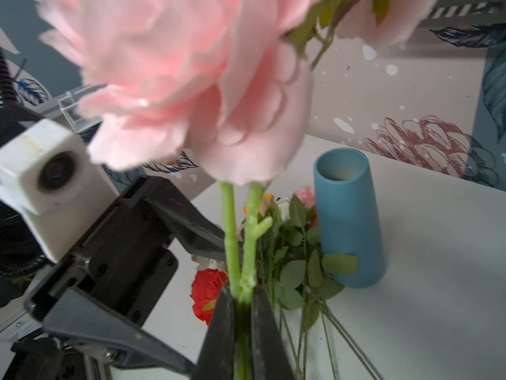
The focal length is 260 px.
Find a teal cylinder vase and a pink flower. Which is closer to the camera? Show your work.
Teal cylinder vase: pixel (349, 225), depth ~ 35.5 cm
Pink flower: pixel (175, 14), depth ~ 4.7 cm
Comparison: 4.7 < 35.5
Closer: pink flower
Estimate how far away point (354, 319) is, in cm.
39.6
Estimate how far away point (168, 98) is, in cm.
4.9
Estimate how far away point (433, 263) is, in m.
0.422
